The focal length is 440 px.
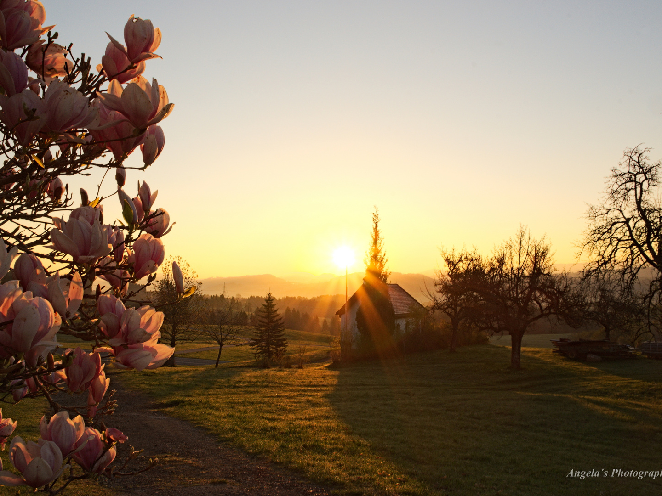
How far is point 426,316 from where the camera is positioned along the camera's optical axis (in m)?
31.9

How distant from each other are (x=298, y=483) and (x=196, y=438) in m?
3.53

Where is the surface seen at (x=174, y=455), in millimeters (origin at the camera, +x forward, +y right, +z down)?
(8508, -3071, 4084)

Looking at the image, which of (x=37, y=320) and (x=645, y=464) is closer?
(x=37, y=320)

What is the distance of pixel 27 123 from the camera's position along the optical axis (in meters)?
1.15

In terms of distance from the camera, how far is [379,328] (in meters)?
28.5

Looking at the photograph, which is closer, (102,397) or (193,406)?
(102,397)

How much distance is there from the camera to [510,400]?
1438cm

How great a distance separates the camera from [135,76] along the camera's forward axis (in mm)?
1503

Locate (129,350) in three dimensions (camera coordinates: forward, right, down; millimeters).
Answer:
(1240, -577, 293)

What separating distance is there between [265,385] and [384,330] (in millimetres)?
12334

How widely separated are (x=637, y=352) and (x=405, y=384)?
20.5m

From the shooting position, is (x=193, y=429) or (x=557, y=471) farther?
(x=193, y=429)

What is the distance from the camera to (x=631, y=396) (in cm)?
1579

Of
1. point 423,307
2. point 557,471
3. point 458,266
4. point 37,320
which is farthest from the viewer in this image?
point 423,307

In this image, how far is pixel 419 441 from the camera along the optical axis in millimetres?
9769

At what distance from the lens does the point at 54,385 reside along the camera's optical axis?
59.3 inches

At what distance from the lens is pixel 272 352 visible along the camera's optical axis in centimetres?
3299

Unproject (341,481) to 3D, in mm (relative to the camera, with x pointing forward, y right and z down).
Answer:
(7150, 170, 3842)

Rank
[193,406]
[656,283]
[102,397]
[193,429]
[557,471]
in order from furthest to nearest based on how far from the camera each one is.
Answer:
[656,283] → [193,406] → [193,429] → [557,471] → [102,397]

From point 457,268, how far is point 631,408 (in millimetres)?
13488

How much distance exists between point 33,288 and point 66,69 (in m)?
0.99

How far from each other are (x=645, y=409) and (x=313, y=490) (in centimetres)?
1185
